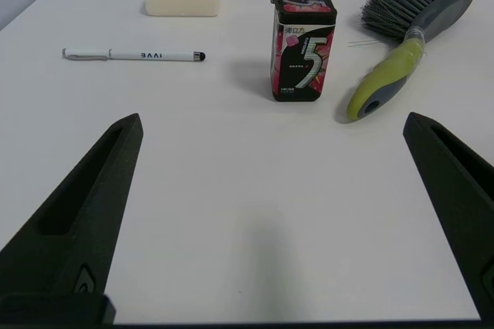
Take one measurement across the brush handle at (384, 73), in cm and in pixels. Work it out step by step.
Physical size ≈ 2.8 cm
Edge pixels: (376, 65), (400, 88)
Apparent size = √((400 − 376)² + (88 − 65)²) = 33 px
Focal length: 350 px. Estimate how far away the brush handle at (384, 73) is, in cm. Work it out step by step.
Depth = focal length × physical size / apparent size = 350 × 2.8 / 33 = 29.7 cm
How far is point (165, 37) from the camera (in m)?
0.38
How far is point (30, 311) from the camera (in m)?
0.06
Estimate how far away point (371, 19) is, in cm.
38.6
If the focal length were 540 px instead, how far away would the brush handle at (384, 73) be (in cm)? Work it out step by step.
Depth = focal length × physical size / apparent size = 540 × 2.8 / 33 = 45.8 cm
